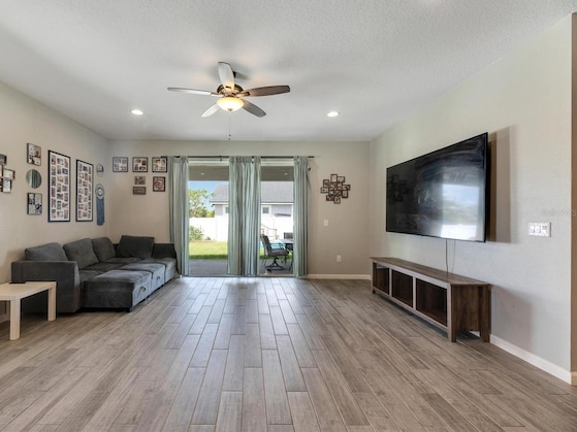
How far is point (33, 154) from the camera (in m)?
3.795
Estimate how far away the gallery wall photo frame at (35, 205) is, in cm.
380.7
